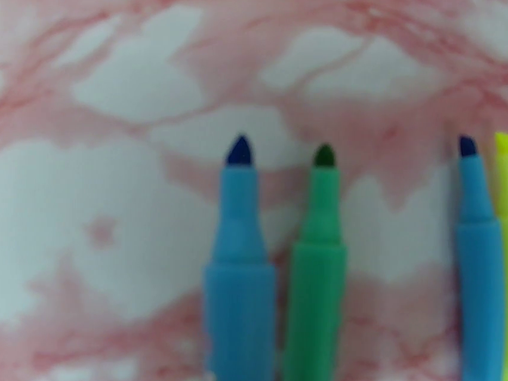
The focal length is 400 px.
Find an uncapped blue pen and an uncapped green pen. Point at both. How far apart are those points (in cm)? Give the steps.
Uncapped blue pen: pixel (240, 289), depth: about 7.1 cm
Uncapped green pen: pixel (317, 277), depth: about 9.9 cm
Gap across the image: about 1.9 cm
Depth gap = 9.9 - 7.1 = 2.8 cm
Distance = sqrt(gap across the image^2 + depth gap^2) = sqrt(1.9^2 + 2.8^2) = 3.4 cm
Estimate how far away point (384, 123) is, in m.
0.110
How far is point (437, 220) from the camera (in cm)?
11.1
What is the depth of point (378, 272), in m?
0.111
